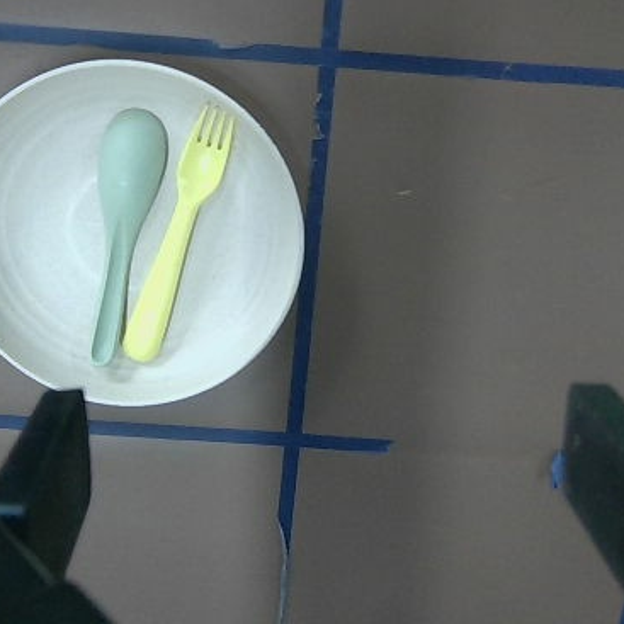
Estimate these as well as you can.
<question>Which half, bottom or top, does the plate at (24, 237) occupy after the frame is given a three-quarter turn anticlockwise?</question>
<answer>Top</answer>
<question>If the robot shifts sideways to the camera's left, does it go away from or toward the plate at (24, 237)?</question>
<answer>Toward</answer>
